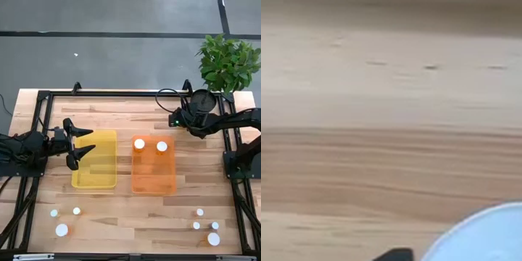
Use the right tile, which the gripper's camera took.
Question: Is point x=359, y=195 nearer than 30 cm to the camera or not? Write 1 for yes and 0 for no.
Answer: 1

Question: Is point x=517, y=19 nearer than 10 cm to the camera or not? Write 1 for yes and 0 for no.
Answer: 0

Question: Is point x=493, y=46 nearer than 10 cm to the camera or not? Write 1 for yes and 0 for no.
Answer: 0

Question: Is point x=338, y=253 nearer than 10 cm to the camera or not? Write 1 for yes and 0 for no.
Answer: 0

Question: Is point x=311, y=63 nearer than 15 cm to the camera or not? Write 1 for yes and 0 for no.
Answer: 0

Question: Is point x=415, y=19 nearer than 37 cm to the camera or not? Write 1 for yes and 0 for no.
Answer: 1

